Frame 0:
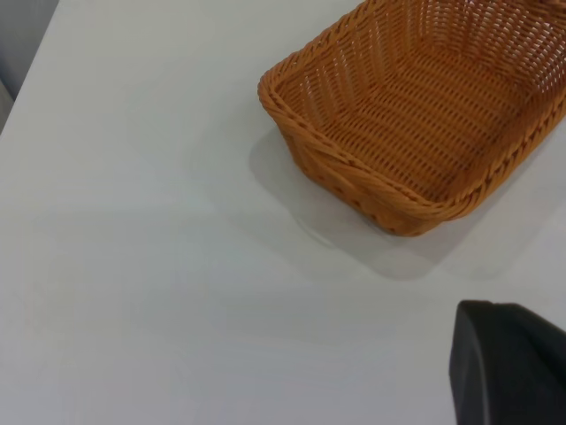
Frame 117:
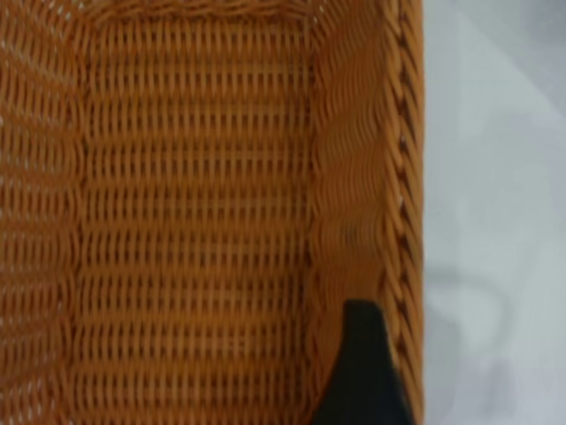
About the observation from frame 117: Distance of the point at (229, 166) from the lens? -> approx. 26.5 centimeters
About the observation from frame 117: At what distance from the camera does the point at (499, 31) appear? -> approx. 27.7 centimeters
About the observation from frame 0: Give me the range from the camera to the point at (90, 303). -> approx. 41.8 centimeters
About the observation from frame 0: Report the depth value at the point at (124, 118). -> approx. 50.9 centimeters
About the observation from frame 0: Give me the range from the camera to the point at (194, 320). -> approx. 40.9 centimeters
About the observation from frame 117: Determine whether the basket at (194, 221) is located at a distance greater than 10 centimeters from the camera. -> yes
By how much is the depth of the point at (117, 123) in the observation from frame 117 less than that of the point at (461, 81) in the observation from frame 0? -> 29.3 centimeters
